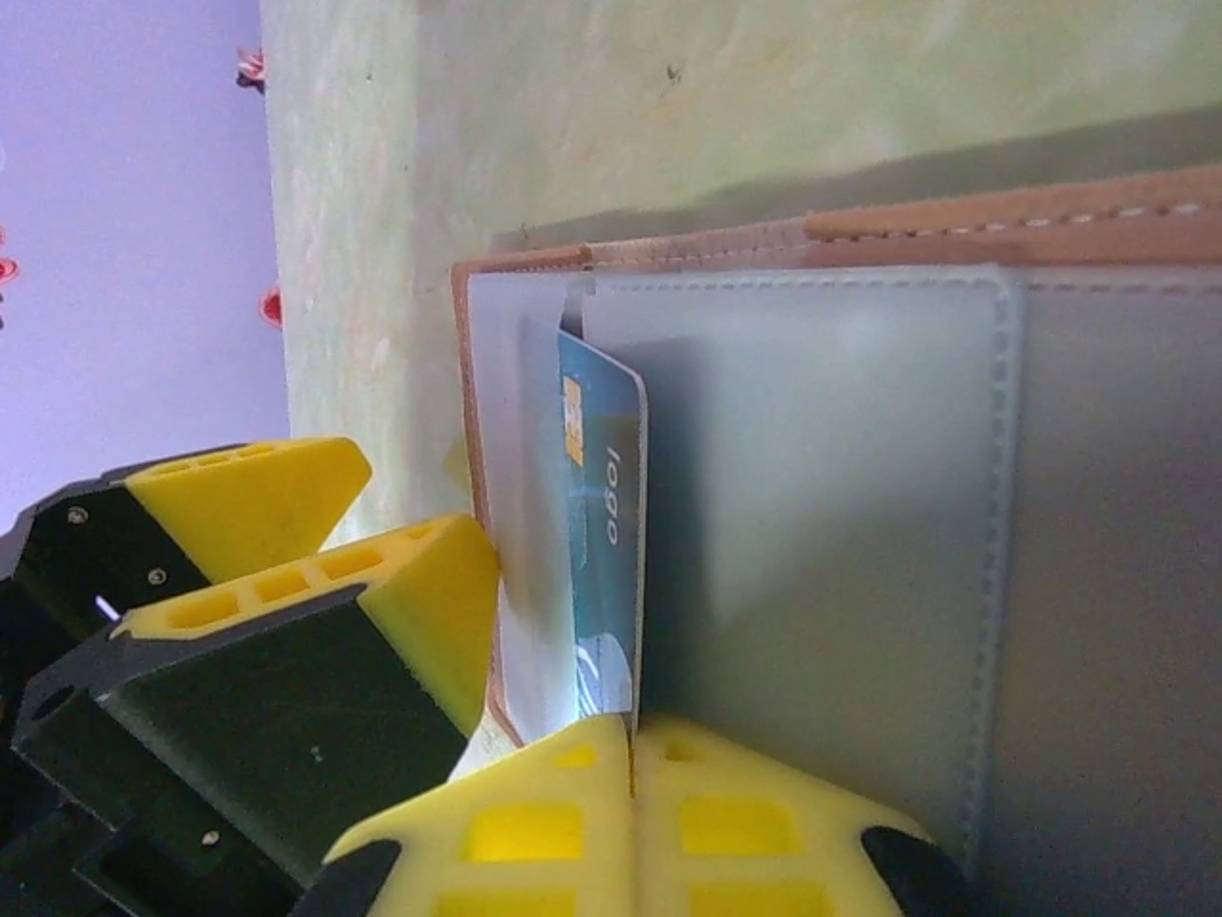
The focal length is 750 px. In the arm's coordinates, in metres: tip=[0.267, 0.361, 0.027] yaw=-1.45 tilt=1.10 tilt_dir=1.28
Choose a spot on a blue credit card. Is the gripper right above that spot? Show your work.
Blue credit card: at (608, 554)
Going straight down, the gripper lands at: (708, 729)
Error right in the picture ~ -0.014 m
Error up in the picture ~ 0.022 m
Picture right, in the arm's axes = (cos(yaw), sin(yaw)) = (cos(-1.45), sin(-1.45)) = (0.121, -0.993)
Picture up, in the arm's axes = (-sin(yaw), cos(yaw)) = (0.993, 0.121)
Move = error right * picture right + error up * picture up = -0.014 * (0.121, -0.993) + 0.022 * (0.993, 0.121) = (0.020, 0.017) m
Target = tip + move = (0.267, 0.361) + (0.020, 0.017) = (0.287, 0.378) m
Distance to move = sqrt(0.020**2 + 0.017**2) = 0.026 m
Lined up (within 0.02 m)? 0.026 >= 0.02, so no
